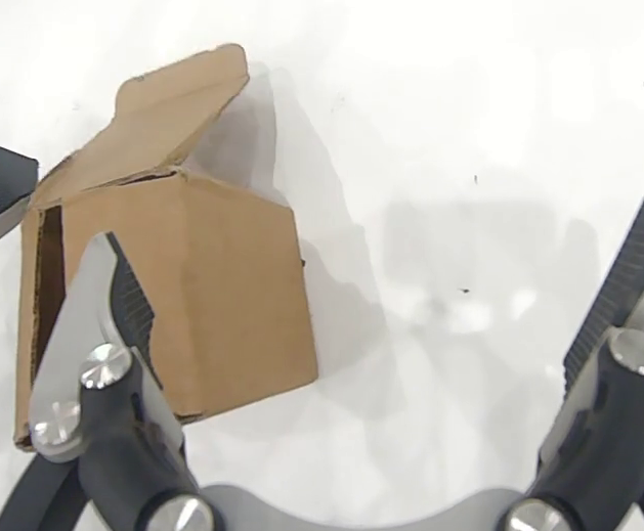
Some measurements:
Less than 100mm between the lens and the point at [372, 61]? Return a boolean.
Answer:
False
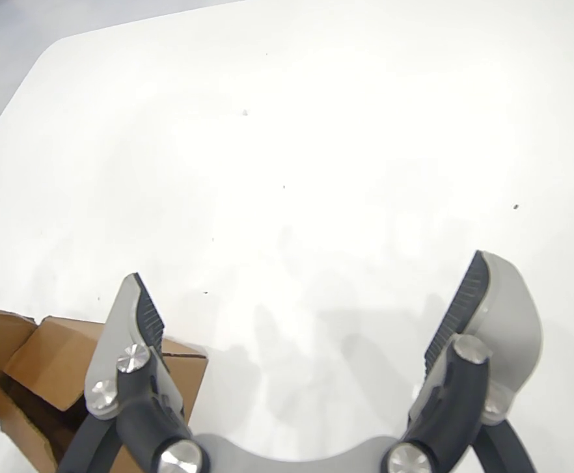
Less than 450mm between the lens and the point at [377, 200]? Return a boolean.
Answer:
True
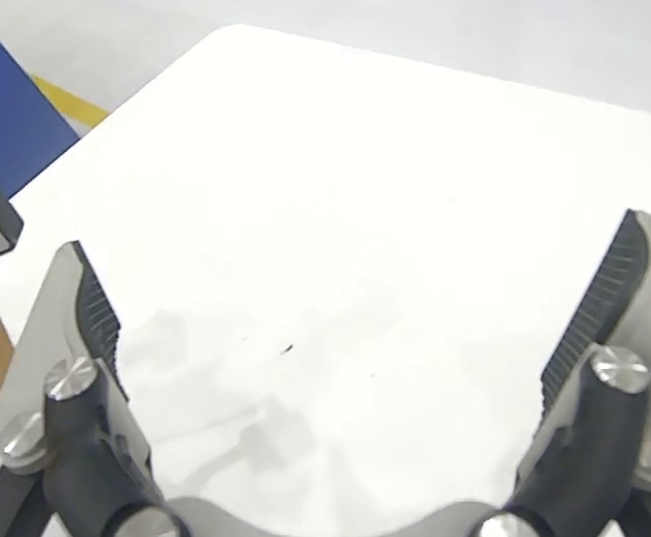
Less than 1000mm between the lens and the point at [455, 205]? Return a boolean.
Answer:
True
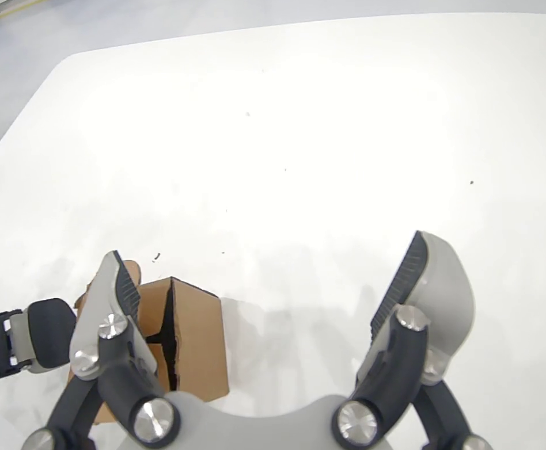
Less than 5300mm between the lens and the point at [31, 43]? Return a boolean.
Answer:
True
